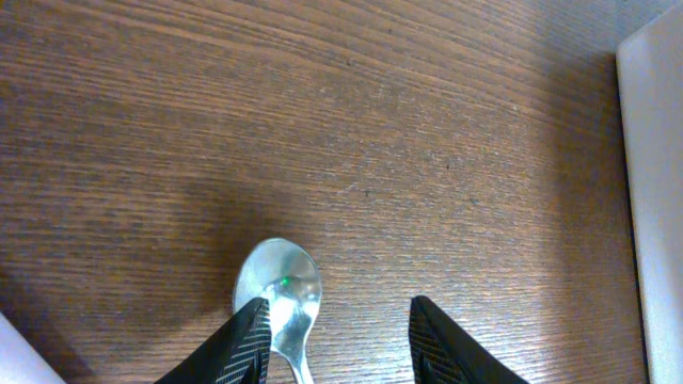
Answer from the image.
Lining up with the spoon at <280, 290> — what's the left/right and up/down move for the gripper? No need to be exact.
left: 17 mm and up: 3 mm
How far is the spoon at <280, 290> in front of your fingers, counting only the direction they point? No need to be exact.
approx. 7 mm
